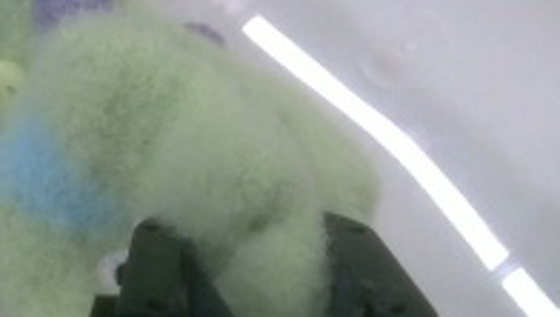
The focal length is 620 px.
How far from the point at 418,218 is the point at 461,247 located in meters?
0.013

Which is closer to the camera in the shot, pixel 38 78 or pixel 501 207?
pixel 38 78

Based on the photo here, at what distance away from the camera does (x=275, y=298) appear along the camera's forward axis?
0.086 m

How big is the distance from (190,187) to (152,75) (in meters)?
0.017

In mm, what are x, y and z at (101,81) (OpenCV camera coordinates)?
(-26, -11, 89)

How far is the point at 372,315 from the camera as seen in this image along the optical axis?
0.244 ft

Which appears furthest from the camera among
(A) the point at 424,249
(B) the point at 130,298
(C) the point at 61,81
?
(A) the point at 424,249

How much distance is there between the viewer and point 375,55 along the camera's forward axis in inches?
7.56

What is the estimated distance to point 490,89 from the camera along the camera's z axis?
183mm

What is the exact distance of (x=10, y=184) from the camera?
0.301ft

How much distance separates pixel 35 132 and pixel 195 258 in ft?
0.103

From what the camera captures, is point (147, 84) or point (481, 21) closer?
point (147, 84)

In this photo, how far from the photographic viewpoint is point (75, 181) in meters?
0.091

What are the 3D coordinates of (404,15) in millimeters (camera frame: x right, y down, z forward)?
(35, -42, 195)

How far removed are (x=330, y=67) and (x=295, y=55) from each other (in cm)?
1.1

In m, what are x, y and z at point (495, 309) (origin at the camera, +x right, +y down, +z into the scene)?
(0.054, 0.039, 0.164)

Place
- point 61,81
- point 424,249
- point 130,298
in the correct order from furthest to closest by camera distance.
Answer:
1. point 424,249
2. point 61,81
3. point 130,298

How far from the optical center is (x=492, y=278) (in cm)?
16.7

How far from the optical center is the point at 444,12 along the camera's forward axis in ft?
0.633

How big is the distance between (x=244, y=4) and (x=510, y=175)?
9.5 centimetres

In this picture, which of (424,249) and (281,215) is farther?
(424,249)

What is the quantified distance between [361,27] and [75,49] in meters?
0.119

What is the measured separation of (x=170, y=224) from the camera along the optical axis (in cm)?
8.8
